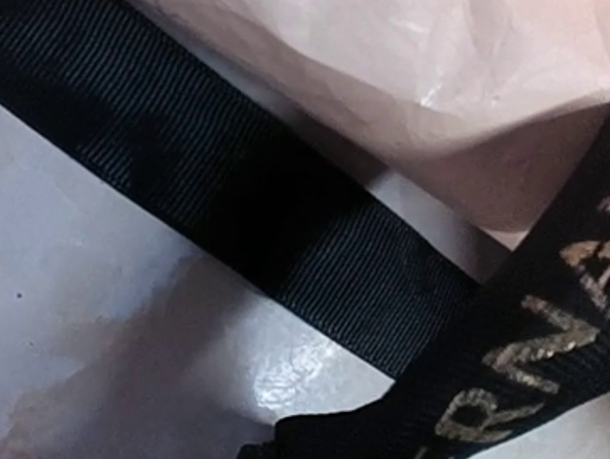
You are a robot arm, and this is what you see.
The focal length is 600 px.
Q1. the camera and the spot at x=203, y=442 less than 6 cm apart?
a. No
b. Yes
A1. a

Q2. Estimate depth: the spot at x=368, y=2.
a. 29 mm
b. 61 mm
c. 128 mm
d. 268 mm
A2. b

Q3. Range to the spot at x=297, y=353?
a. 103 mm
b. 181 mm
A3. a

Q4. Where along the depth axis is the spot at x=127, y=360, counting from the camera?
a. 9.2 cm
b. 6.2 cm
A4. a

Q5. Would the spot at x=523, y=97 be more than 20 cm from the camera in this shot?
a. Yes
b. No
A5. b

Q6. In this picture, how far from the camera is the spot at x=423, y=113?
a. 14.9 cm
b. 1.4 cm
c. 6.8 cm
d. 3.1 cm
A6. c

